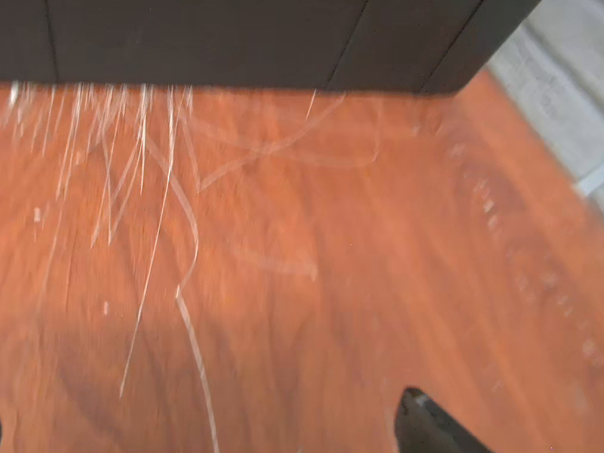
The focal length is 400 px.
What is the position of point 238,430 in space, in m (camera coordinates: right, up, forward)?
(-0.025, -0.069, 0.151)

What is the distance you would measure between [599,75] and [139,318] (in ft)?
1.28

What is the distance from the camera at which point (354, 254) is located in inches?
8.39

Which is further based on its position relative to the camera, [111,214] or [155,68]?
[155,68]

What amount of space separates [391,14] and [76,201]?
196 mm

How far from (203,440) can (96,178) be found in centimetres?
12.0

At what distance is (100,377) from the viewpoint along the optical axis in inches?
5.55

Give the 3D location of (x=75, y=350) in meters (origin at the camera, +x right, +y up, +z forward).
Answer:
(-0.086, -0.045, 0.142)

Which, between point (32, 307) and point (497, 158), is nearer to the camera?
point (32, 307)

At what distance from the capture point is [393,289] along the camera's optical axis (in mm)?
211

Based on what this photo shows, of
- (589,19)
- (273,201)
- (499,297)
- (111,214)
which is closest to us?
(111,214)

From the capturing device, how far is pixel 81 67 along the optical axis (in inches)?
7.84

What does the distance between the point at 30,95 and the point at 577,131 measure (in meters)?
0.41

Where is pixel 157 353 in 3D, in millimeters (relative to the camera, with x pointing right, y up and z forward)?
(-57, -47, 153)

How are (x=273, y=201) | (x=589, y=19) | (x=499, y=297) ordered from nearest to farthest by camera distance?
(x=273, y=201)
(x=499, y=297)
(x=589, y=19)

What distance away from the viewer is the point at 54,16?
0.17m

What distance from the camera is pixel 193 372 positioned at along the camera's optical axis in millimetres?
155

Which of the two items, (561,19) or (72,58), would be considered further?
(561,19)

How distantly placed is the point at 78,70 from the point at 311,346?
18.2cm

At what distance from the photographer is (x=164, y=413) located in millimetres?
144

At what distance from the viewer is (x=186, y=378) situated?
0.15 m

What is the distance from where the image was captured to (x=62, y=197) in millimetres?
170

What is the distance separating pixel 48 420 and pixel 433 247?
194mm
